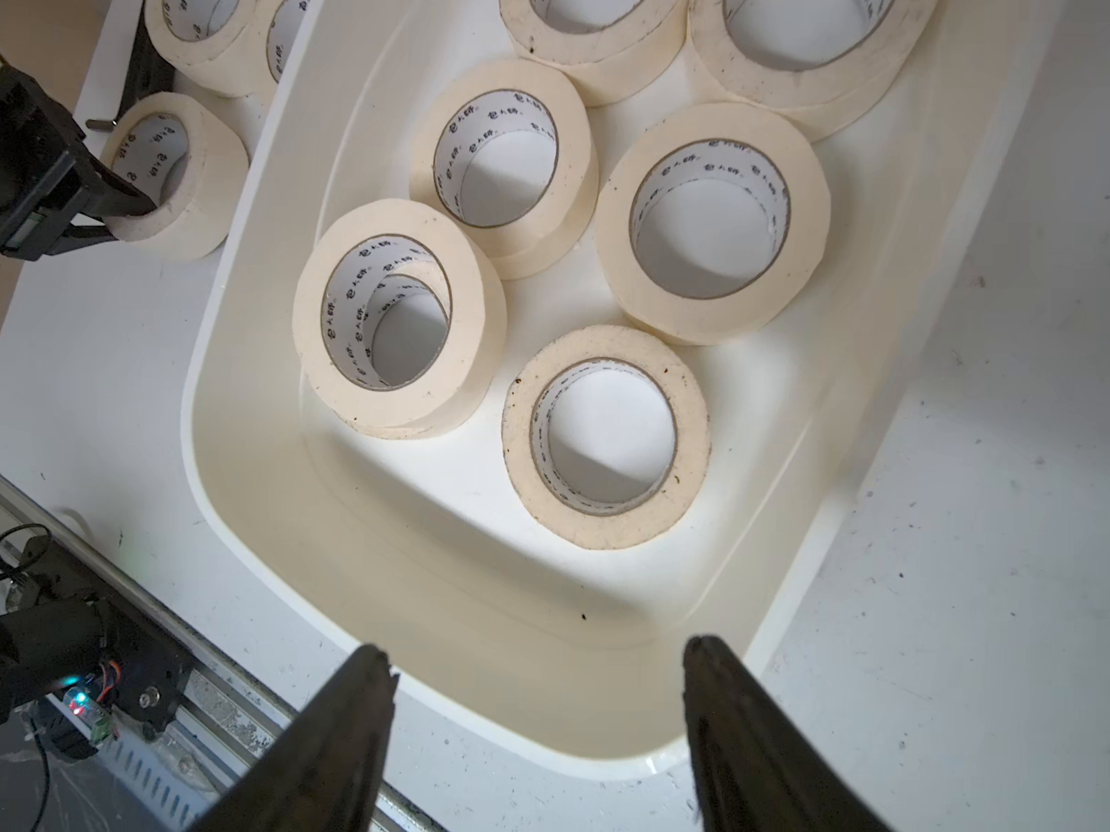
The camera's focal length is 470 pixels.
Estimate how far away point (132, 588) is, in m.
0.384
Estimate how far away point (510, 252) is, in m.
0.274
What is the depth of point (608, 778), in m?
0.192
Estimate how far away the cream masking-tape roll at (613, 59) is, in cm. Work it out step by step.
Actual size ~ 9.6 cm
Edge pixels: (517, 53), (676, 53)
Size in pixels = 676 - 517 = 159 px
Distance = focal length * actual size / size in pixels = 470 * 9.6 / 159 = 28.4 cm
